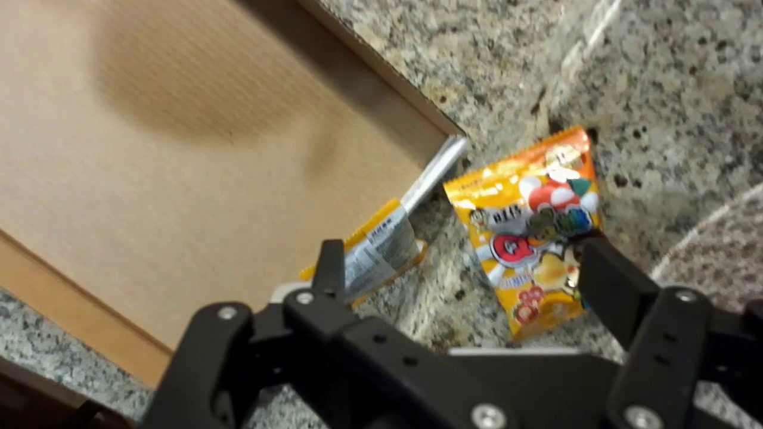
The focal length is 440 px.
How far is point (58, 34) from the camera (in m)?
0.356
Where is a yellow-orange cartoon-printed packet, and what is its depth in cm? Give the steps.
Location: (526, 201)
Endpoints: (513, 155), (582, 310)
Size in pixels = √((582 − 513)² + (310 − 155)²) = 170 px
Real size ≈ 10.9 cm
Depth = focal length × real size / size in pixels = 440 × 10.9 / 170 = 28.2 cm
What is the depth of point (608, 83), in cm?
27.1
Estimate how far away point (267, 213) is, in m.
0.388
